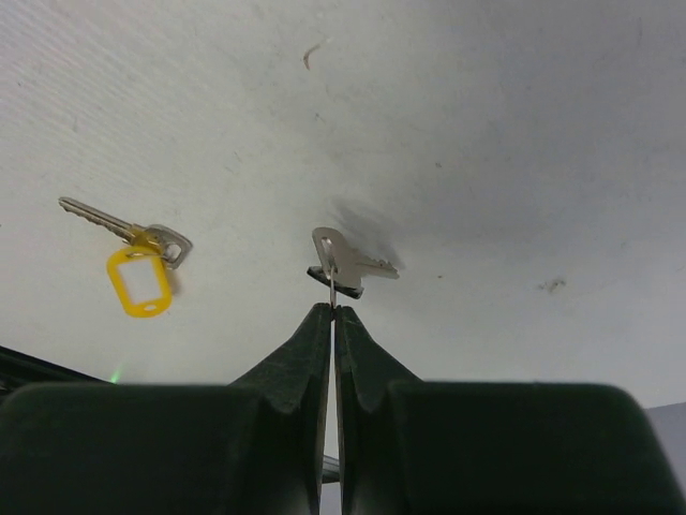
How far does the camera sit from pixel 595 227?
16.2 centimetres

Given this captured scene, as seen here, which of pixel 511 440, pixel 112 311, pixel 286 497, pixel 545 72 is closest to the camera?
pixel 511 440

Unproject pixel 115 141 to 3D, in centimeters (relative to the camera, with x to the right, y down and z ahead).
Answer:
(-7.8, -4.0, 14.5)

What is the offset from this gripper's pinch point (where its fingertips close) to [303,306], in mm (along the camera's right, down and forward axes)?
(-17, 8, 76)

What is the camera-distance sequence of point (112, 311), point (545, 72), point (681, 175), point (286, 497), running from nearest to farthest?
1. point (286, 497)
2. point (545, 72)
3. point (681, 175)
4. point (112, 311)

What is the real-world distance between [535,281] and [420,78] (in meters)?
0.117

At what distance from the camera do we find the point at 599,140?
0.131 metres

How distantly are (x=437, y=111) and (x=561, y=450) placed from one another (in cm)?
11.4

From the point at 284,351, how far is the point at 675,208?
0.150 m

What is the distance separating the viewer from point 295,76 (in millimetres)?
121

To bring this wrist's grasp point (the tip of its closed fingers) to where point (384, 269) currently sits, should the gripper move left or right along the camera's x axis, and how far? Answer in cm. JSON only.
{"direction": "right", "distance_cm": 2.1}

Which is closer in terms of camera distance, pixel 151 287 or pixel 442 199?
pixel 442 199

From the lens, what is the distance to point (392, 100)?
4.93 inches

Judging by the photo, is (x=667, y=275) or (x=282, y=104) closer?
(x=282, y=104)

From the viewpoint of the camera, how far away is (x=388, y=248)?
181mm

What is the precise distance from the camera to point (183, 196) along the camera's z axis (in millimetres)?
165

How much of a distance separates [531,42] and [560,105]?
23mm

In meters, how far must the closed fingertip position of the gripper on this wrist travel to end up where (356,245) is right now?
0.040

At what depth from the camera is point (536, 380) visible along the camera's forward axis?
0.919 feet

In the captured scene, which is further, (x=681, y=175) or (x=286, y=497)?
(x=681, y=175)

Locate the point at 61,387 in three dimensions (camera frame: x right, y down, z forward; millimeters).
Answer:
(-22, 10, 33)

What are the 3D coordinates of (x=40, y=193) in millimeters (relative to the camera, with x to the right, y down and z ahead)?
(-122, -25, 169)

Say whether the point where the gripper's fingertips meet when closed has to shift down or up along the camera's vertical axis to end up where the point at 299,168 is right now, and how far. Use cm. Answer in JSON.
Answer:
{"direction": "up", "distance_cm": 4.9}

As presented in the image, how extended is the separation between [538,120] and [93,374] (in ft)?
1.197

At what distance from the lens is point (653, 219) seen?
156 mm

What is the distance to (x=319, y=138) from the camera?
0.139 metres

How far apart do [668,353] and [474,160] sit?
0.194 m
